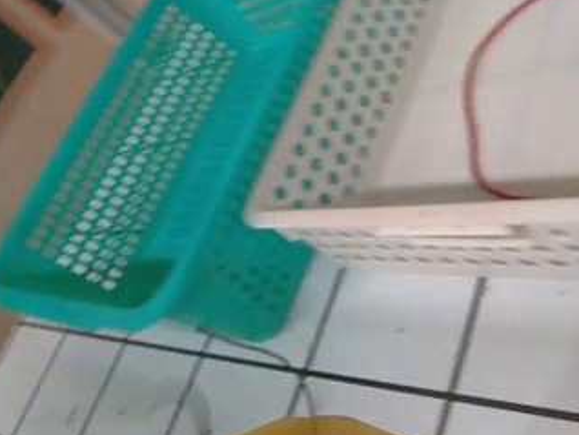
point 436,364 camera range: 36cm
point 388,91 vs point 197,106 nearer: point 388,91
point 115,352 depth (from camera): 57cm
viewer distance to point 385,157: 47cm
point 239,394 depth (from camera): 45cm
point 19,339 distance to camera: 69cm
